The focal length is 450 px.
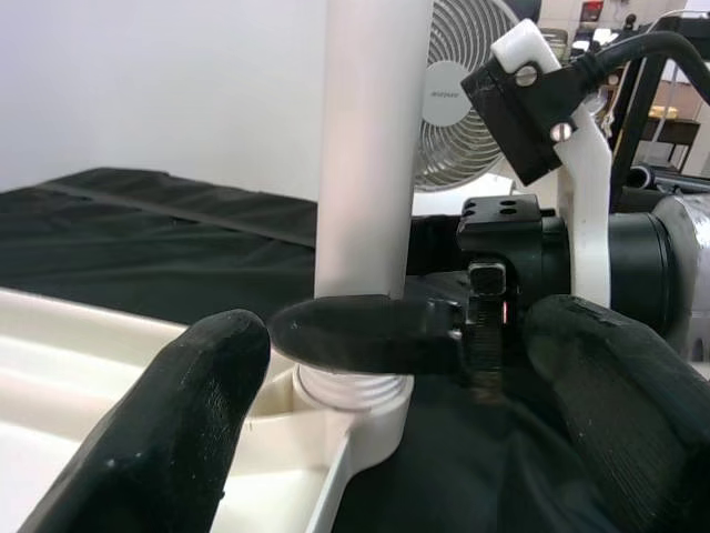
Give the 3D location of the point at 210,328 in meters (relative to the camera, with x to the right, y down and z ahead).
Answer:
(-0.029, 0.012, 0.085)

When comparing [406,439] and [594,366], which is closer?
[594,366]

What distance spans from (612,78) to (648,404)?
10.2 centimetres

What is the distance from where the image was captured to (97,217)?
1.419ft

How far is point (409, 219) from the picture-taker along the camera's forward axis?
170 millimetres

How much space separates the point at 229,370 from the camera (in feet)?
0.26

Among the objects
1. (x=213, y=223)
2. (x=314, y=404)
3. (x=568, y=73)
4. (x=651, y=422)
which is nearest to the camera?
(x=651, y=422)

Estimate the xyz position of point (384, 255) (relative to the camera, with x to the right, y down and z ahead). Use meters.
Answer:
(0.009, -0.004, 0.166)

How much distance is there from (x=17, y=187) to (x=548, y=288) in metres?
0.59

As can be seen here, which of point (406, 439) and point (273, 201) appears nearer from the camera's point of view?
point (406, 439)

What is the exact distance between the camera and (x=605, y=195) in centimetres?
13.2

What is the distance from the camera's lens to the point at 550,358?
0.09 metres

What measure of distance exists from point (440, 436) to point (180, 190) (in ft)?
1.36

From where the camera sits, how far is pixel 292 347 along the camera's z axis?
0.14 m

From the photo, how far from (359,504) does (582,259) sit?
0.13m

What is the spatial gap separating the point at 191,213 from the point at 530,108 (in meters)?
0.39

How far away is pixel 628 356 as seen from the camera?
0.07 metres

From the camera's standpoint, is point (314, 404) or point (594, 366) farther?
point (314, 404)

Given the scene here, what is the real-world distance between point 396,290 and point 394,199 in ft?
0.12

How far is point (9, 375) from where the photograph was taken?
0.690ft

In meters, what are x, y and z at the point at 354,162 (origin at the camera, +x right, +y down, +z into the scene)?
(-0.002, -0.036, 0.155)

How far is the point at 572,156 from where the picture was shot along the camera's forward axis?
0.13 metres

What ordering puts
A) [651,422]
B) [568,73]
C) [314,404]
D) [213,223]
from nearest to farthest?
[651,422] → [568,73] → [314,404] → [213,223]
